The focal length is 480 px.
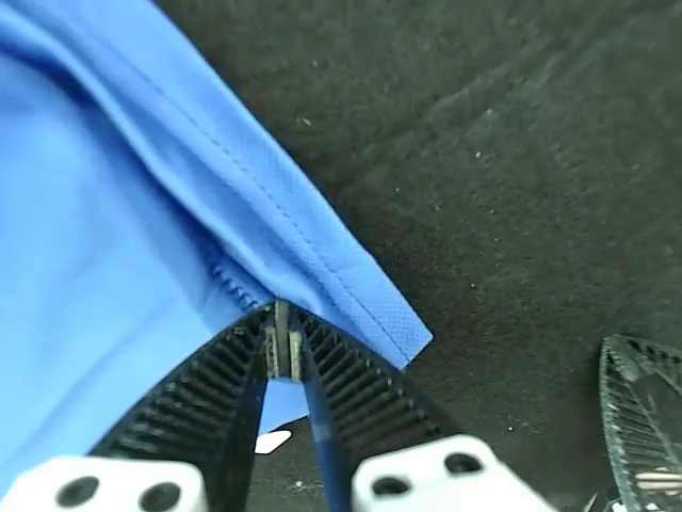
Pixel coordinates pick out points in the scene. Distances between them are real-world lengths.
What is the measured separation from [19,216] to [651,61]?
0.196 metres

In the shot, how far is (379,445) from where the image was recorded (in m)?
0.086

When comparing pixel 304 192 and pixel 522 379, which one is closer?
pixel 304 192

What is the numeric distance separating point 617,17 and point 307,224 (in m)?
0.110

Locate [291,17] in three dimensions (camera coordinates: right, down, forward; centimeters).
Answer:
(-1.4, -6.8, 14.0)

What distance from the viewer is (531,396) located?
208 millimetres

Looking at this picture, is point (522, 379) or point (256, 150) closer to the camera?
point (256, 150)

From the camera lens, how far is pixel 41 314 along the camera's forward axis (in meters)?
0.153

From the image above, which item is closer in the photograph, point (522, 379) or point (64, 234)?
point (64, 234)

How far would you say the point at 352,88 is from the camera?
0.149 meters

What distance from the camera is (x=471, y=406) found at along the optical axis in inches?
8.21

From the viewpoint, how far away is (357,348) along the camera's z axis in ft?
0.367

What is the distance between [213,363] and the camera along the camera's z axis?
4.11 inches

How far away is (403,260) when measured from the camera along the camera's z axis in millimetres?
176

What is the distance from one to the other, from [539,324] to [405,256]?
6.3 centimetres

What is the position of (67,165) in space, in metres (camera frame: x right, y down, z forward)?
(-0.077, -0.025, 0.136)

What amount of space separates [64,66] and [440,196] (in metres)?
0.117
